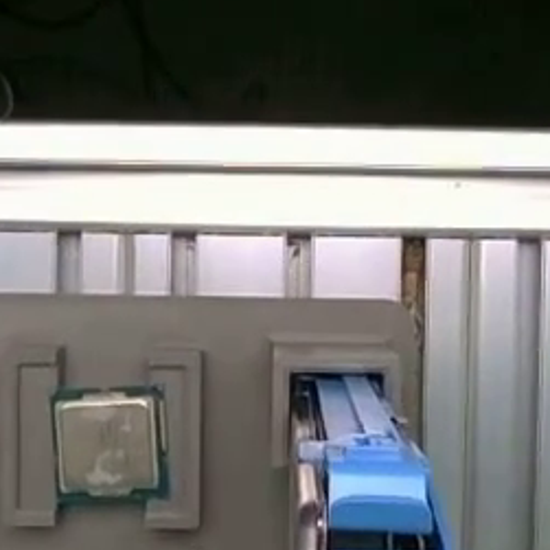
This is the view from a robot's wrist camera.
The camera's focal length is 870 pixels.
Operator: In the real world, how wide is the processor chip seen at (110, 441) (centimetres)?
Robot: 3.6 centimetres.
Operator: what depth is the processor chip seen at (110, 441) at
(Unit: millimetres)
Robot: 280 millimetres.
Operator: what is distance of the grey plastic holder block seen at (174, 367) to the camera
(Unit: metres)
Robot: 0.284 metres.
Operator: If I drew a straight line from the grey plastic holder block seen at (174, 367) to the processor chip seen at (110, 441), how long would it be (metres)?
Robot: 0.031 metres.
